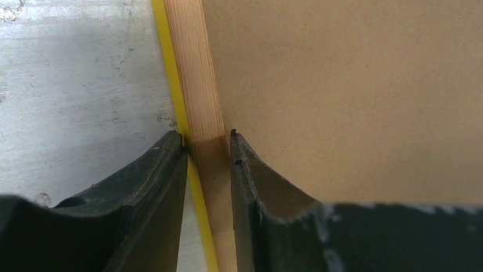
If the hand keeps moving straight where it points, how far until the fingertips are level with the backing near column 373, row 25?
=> 6.6 centimeters
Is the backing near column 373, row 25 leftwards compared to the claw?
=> no
